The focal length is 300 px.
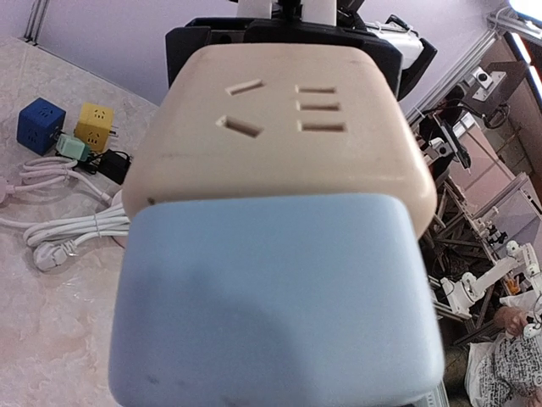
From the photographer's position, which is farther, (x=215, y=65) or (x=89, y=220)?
(x=89, y=220)

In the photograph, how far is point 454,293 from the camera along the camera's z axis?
0.899 metres

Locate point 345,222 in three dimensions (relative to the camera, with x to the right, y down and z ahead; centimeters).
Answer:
(1.1, 0.3, 4.3)

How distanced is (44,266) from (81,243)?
0.074m

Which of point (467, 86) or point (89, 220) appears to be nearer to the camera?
point (89, 220)

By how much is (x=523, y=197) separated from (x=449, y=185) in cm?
109.8

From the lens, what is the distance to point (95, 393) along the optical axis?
0.236 m

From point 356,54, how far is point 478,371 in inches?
42.12

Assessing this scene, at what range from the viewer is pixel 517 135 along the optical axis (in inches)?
132.47

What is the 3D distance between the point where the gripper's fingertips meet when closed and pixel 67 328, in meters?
0.300

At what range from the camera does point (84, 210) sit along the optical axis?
372 millimetres

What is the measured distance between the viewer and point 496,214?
296.2cm

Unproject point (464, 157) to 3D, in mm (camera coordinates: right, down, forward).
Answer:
(546, -133, 721)

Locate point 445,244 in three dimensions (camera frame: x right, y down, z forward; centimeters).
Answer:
(201.0, 46.7, 305.8)

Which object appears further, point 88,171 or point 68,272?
point 88,171

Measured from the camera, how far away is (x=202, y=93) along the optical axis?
62 mm

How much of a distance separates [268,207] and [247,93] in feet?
0.095

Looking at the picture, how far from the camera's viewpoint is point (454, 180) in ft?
12.477

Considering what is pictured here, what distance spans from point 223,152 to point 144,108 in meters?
0.663

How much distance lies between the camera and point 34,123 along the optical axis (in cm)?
33.2

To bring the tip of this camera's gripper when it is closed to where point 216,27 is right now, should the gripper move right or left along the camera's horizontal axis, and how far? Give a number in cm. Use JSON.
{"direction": "left", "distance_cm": 2.8}

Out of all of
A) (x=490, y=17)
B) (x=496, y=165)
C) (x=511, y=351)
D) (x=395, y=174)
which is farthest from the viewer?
(x=496, y=165)

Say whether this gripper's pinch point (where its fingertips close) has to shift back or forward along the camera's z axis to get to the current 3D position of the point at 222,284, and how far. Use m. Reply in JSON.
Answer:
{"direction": "back", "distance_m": 0.055}

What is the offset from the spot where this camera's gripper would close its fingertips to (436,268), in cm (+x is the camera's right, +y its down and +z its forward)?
(165.7, 59.2, 256.2)

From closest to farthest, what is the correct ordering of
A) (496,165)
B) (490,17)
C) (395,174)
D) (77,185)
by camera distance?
(395,174), (77,185), (490,17), (496,165)

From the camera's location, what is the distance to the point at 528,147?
3.385 meters

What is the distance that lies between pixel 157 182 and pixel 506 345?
3.707 ft
